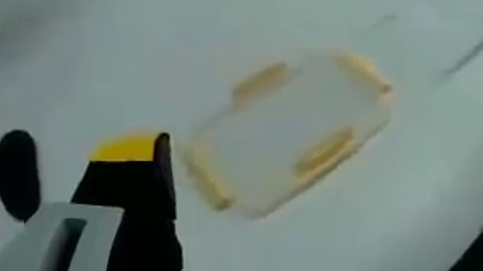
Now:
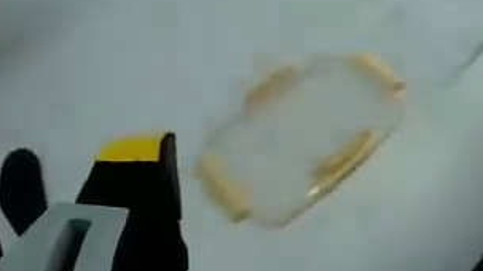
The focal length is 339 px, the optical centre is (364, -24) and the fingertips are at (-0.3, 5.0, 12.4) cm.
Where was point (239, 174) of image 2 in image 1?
[225, 164]
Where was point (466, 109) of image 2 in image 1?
[454, 112]
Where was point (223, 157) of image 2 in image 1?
[210, 147]
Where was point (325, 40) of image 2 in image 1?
[318, 41]
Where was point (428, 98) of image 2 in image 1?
[415, 99]
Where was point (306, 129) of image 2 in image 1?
[293, 125]
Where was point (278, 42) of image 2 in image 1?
[271, 40]
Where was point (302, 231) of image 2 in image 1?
[283, 222]
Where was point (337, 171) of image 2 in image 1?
[318, 166]
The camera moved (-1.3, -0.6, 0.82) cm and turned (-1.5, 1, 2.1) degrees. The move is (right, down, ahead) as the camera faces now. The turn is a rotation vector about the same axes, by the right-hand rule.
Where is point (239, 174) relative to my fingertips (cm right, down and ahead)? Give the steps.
Match in image 1: (225, 164)
Lens distortion: significant, but it mostly cancels in the depth
Without the rotation = (225, 164) rotated by (1.5, -1, -2.1) degrees = (227, 159)
Parallax in y = 159 - 174 = -15 px
Pixels from centre = 159 - (-24) = 183 px
Depth = (focal length * move down - pixels from centre * move ahead) / parallax = (339 * (-0.6) - 183 * 0.82) / (-15) = (-203.4 - 150.06) / (-15) = -353.46 / (-15) = 23.6 cm
Right of the camera ≈ -10.4 cm
Down from the camera ≈ 16.7 cm
From the fingertips = (right, down, depth) - fingertips = (-10.4, 16.7, 23.6) - (-0.3, 5.0, 12.4) = (-10.1, 11.7, 11.2) cm
Would the fingertips close on that exact spot? no
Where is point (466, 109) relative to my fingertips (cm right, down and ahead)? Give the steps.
Match in image 1: (454, 112)
Lens distortion: too large to triangulate
Depth by eye ≈ 30.0 cm
Right of the camera ≈ 9.9 cm
Down from the camera ≈ 12.9 cm
From the fingertips = (right, down, depth) - fingertips = (9.9, 12.9, 30.0) - (-0.3, 5.0, 12.4) = (10.2, 7.9, 17.6) cm
Would the fingertips close on that exact spot? no
